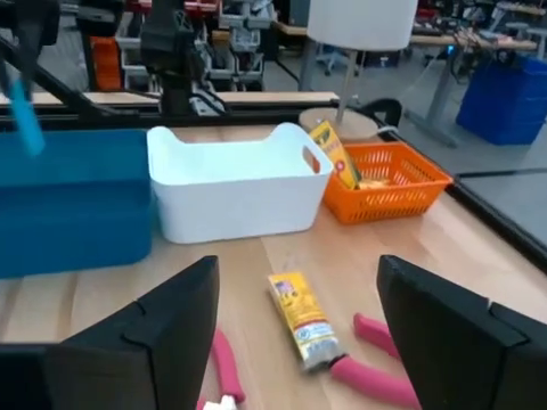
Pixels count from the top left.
Query: How far away does the surface at (66, 255) sit from the point where this was shot?
Options: 3.3 centimetres | 7.0 centimetres | 15.2 centimetres | 32.9 centimetres
Result: 32.9 centimetres
Query: I need to know which of the teal tray near (10, 211) and the surface at (491, 126) is farther from the camera.
Options: the teal tray near (10, 211) | the surface at (491, 126)
Result: the surface at (491, 126)
Query: What's the range from the camera to the surface at (315, 227)?
Options: 44.7 centimetres | 26.2 centimetres
Result: 44.7 centimetres
Query: Less than 71 centimetres from the camera: is that where the surface at (424, 256) is?
Options: No | Yes
Result: Yes
Query: Compute the depth of the surface at (3, 165) in camera coordinates.
Options: 88.1 centimetres | 181.1 centimetres | 372.2 centimetres | 42.9 centimetres
Result: 42.9 centimetres
Query: What distance separates the surface at (495, 160) from the camera?
Options: 170.6 centimetres | 278.5 centimetres
Result: 278.5 centimetres
